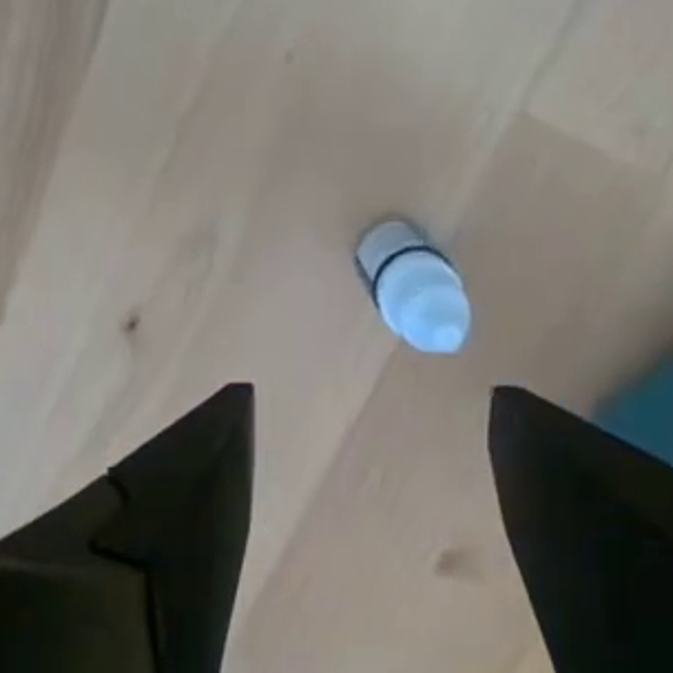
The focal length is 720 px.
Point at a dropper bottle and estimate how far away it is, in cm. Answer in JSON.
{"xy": [410, 288], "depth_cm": 14.3}
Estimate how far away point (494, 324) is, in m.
0.19
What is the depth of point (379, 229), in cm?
17.5
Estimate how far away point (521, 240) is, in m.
0.18
